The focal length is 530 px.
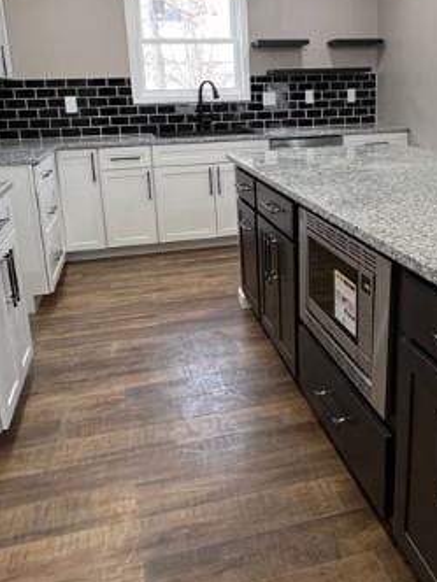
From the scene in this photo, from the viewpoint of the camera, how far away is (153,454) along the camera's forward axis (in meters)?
2.09

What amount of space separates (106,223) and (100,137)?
84 centimetres

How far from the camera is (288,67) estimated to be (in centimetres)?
457

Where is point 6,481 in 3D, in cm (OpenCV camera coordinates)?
(-72, 64, 205)

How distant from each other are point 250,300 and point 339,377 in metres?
1.31

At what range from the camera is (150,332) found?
303 cm

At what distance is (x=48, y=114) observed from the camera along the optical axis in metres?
4.36

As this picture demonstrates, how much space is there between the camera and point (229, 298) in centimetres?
339

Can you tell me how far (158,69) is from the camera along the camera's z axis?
14.5ft

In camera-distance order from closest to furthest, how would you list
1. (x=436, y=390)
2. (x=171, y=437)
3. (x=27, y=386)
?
(x=436, y=390)
(x=171, y=437)
(x=27, y=386)

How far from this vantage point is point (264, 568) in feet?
5.22

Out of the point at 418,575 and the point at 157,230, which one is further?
the point at 157,230

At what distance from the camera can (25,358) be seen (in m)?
2.50

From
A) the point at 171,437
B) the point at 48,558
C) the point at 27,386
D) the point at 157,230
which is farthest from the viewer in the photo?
the point at 157,230

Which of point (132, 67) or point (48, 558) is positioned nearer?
point (48, 558)

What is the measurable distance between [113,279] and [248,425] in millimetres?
1972

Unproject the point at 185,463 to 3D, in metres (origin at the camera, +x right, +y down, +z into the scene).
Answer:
(-0.10, 0.60, 2.03)

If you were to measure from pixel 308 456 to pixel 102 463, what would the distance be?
741 mm

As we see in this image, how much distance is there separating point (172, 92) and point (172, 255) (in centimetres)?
143

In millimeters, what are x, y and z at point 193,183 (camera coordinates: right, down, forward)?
(-171, -867, 4117)

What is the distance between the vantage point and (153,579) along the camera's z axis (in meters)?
1.61

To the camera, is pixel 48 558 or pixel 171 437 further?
pixel 171 437

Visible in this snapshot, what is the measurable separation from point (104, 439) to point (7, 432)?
41cm
